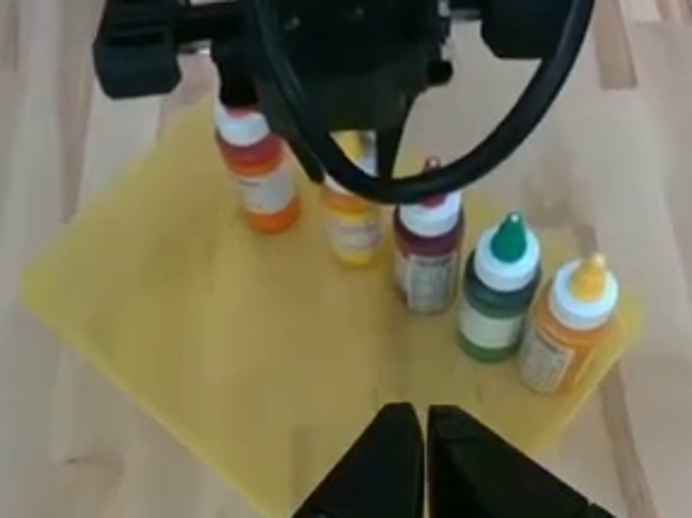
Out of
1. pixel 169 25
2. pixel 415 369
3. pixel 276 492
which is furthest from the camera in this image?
pixel 415 369

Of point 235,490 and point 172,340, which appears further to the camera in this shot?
point 172,340

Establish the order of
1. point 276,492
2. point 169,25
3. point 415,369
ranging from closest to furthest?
point 169,25
point 276,492
point 415,369

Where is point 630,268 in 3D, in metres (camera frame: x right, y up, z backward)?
(0.160, -0.006, -0.438)

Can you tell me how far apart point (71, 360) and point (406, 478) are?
392mm

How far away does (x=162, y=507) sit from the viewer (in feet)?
1.295

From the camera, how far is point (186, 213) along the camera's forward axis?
476 millimetres

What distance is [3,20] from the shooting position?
56.2cm

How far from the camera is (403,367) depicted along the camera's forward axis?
1.378 feet

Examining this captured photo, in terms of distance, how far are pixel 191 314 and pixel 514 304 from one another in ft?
0.615

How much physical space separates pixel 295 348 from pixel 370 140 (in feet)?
0.415

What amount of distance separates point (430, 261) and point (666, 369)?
0.144 metres

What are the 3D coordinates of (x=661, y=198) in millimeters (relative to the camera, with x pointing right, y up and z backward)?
(185, 35, -457)

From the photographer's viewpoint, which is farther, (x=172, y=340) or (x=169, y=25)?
(x=172, y=340)

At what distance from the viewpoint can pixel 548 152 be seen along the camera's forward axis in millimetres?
477

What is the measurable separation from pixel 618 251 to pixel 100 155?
321 mm

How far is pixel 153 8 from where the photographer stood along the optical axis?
1.029 ft

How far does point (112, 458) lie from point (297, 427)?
99 mm

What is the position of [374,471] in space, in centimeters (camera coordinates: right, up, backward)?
(0.3, -2.3, -8.2)

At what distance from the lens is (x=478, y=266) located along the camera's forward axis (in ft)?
1.142

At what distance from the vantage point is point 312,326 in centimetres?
43.6

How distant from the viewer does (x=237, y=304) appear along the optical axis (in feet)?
1.461

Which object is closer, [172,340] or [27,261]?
[172,340]
